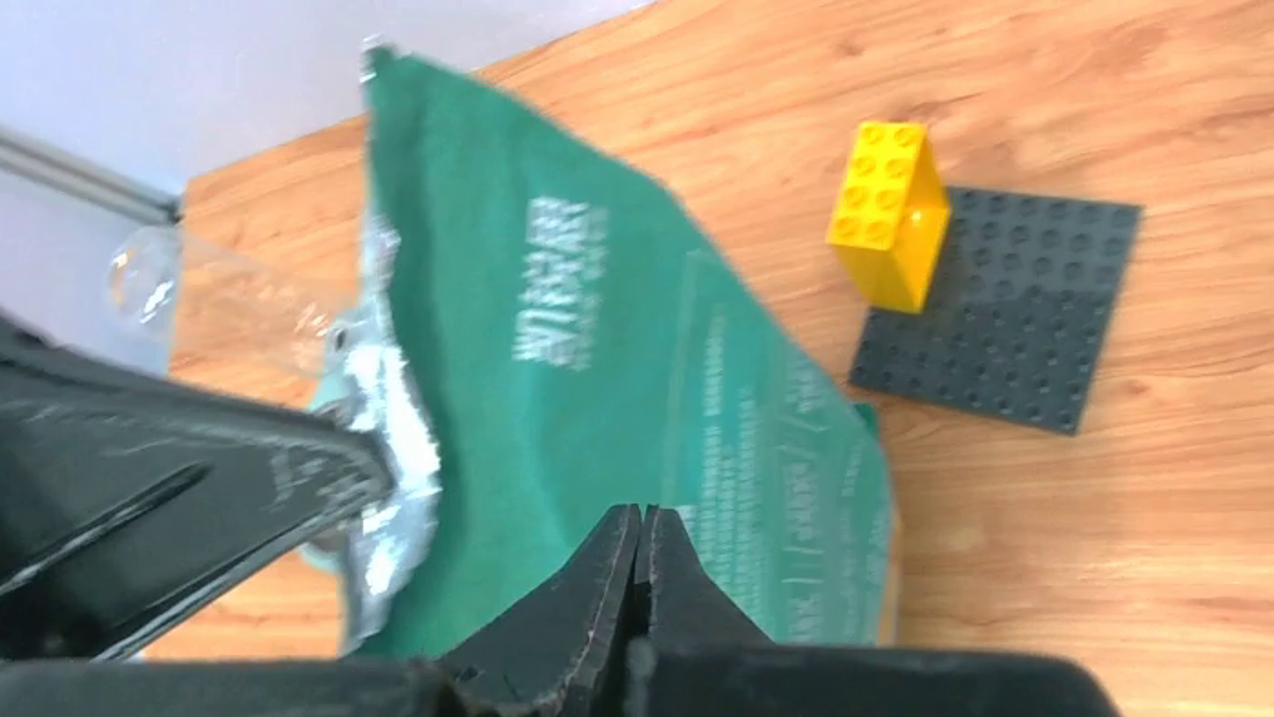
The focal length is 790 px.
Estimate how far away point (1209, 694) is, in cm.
37.4
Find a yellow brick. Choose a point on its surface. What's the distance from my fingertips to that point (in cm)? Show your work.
Where the fingertips would meet: pixel (632, 528), depth ≈ 14.9 cm
Yellow brick: pixel (887, 210), depth ≈ 37.1 cm
Forward = object depth - fingertip depth = 37.1 - 14.9 = 22.2 cm
Right of the fingertips ≈ 11.2 cm
Down from the fingertips ≈ -12.4 cm
Distance = sqrt(forward^2 + right^2 + down^2) = sqrt(22.2^2 + 11.2^2 + (-12.4)^2) = 27.8 cm
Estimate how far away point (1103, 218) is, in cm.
41.9
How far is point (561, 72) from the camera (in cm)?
61.9
